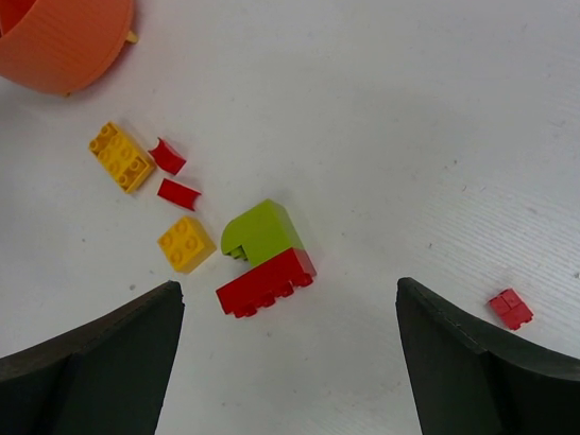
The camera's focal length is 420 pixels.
What's the minimum gripper opening that fits around the yellow square at column 186, row 244 in mm? -> 37mm.
the small red brick at column 511, row 308 how wide
(Unit: mm) -> 21mm.
How far does the lime brick at column 261, row 231 lie from the point of view of this shot in mm? -> 286mm.
Estimate the yellow brick at column 122, row 156's real width, not how big it looks in the image. (Unit: mm) -> 34mm.
Which of the two, the yellow brick at column 122, row 156 or the small red brick at column 511, row 308, is further from the camera? -> The yellow brick.
How far back from the lens is the yellow square at column 186, row 244 in mm? -> 316mm.
